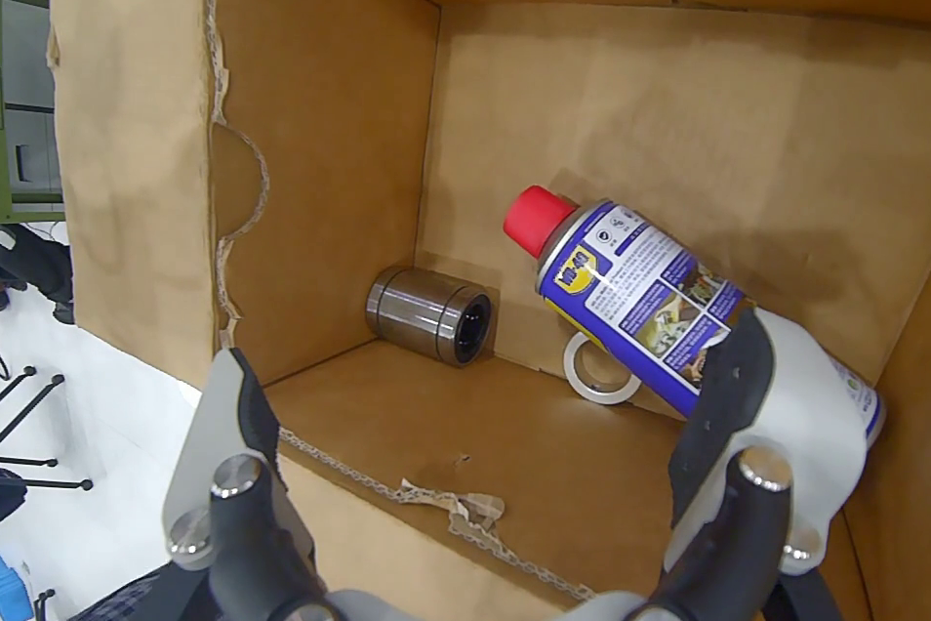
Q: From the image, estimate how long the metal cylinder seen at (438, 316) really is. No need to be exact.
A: 8 centimeters.
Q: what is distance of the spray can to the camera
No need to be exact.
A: 21 centimeters.
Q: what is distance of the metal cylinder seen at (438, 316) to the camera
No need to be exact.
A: 29 centimeters.
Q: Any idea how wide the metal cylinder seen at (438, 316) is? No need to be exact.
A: 5 centimeters.
